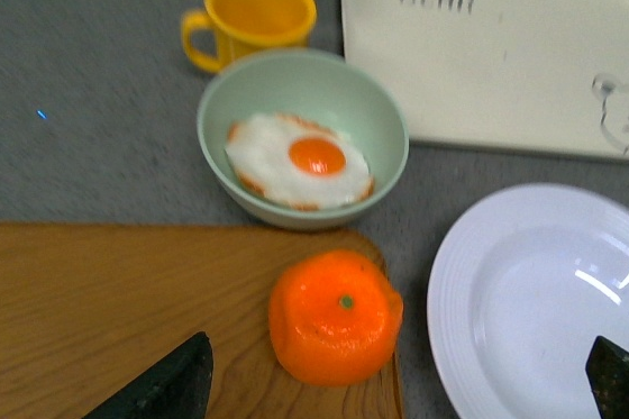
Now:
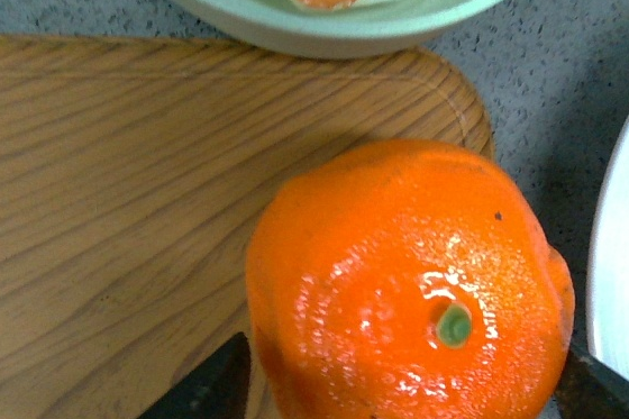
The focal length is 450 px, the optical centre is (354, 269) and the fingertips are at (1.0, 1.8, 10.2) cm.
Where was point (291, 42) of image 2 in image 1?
[289, 221]
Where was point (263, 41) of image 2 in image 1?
[277, 221]
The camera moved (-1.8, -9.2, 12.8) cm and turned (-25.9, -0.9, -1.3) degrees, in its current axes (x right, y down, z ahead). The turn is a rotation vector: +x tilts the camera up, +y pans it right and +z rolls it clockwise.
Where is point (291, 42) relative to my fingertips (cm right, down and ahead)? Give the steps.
Same point in image 1: (289, 221)
Lens distortion: small
With the camera's turn undone = (289, 221) rotated by (25.9, 0.9, 1.3) degrees = (290, -13)
Shift in y = -13 − 42 = -55 px
Pixels from centre = -13 − 269 = -282 px
Depth = (focal length × move down − pixels from centre × move ahead) / shift = (450 × (-9.2) − (-282) × 12.8) / (-55) = (-4140 − (-3609.6)) / (-55) = -530.4 / (-55) = 9.6 cm
Right of the camera = (x − centre x) × depth / focal length = (291 − 354) × 9.6 / 450 = -1.3 cm
Down from the camera = (y − centre y) × depth / focal length = (42 − 269) × 9.6 / 450 = -4.8 cm
Offset = (right, down, depth) − fingertips = (-1.3, -4.8, 9.6) − (1.0, 1.8, 10.2) = (-2.3, -6.6, -0.6) cm
Would the fingertips close on that exact spot? no
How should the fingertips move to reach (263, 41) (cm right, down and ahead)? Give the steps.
Same point in image 1: (277, 221)
Lens distortion: small
With the camera's turn undone = (277, 221) rotated by (25.9, 0.9, 1.3) degrees = (276, -14)
Shift in y = -14 − 41 = -55 px
Pixels from centre = -14 − 269 = -283 px
Depth = (focal length × move down − pixels from centre × move ahead) / shift = (450 × (-9.2) − (-283) × 12.8) / (-55) = (-4140 − (-3622.4)) / (-55) = -517.6 / (-55) = 9.4 cm
Right of the camera = (x − centre x) × depth / focal length = (263 − 354) × 9.4 / 450 = -1.9 cm
Down from the camera = (y − centre y) × depth / focal length = (41 − 269) × 9.4 / 450 = -4.8 cm
Offset = (right, down, depth) − fingertips = (-1.9, -4.8, 9.4) − (1.0, 1.8, 10.2) = (-2.9, -6.6, -0.8) cm
Would the fingertips close on that exact spot? no
